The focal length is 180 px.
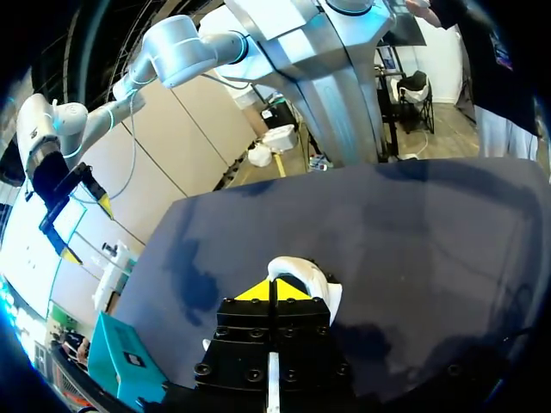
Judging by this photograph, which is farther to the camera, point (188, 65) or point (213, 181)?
point (213, 181)

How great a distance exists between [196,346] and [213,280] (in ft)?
0.55

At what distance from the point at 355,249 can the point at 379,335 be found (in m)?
0.15

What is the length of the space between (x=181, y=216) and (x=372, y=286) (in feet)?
2.49

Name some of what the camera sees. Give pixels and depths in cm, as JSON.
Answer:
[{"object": "shoe", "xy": [306, 274], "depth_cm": 18.3}]

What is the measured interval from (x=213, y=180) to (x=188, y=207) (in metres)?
1.84

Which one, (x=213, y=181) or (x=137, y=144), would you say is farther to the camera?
(x=213, y=181)

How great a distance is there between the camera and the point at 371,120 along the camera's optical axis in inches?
23.34

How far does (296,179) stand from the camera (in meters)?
0.49

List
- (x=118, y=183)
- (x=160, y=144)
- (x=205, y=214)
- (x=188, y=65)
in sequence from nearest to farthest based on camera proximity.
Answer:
(x=188, y=65), (x=205, y=214), (x=118, y=183), (x=160, y=144)

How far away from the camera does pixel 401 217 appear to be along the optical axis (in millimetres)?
270

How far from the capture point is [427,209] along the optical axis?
24.7cm

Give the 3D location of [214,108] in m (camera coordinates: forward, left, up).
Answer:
(2.319, 0.890, 1.527)

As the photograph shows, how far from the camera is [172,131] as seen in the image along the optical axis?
1.88 m

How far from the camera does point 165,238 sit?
0.68 m

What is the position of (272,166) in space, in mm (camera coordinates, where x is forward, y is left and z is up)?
(2314, 23, 573)

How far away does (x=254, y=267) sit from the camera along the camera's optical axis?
14.41 inches

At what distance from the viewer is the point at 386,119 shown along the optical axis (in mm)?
1027
